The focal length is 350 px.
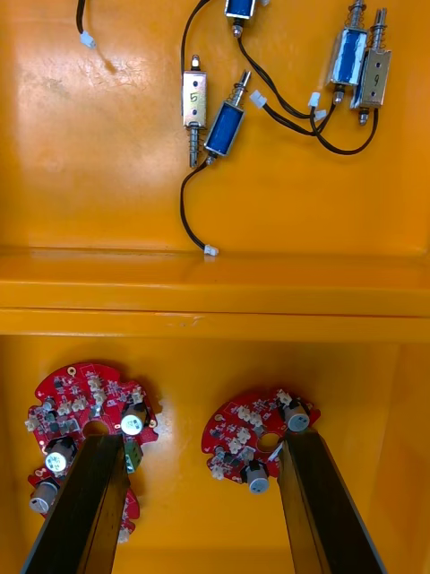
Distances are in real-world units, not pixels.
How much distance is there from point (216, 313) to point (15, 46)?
0.646 feet

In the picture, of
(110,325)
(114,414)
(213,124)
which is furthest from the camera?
(114,414)

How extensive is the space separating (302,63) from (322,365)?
0.20 metres

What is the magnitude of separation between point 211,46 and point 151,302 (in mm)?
157

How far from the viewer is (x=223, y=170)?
8.97 inches

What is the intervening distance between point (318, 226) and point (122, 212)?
0.433ft

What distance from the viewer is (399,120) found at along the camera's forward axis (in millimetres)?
221

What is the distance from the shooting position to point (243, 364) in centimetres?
26.2

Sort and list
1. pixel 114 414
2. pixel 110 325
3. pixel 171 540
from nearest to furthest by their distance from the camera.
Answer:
pixel 110 325 → pixel 114 414 → pixel 171 540

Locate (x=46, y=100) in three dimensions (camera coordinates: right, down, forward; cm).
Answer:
(-9.9, -11.0, 21.4)

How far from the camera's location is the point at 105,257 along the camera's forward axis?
226mm

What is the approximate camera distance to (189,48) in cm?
20.9

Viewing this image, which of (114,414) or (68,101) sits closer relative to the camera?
(68,101)

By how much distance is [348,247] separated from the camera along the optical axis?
0.24 metres

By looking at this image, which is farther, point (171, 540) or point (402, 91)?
point (171, 540)

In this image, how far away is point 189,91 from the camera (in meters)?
0.20

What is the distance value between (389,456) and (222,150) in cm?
26.3

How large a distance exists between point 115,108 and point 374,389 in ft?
0.89

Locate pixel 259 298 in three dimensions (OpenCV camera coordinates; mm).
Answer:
(27, 10, 183)

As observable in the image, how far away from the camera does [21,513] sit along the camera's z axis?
0.29m

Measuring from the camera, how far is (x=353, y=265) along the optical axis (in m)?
0.22

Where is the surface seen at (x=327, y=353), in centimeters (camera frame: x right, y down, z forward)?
(9.0, 5.6, 26.1)
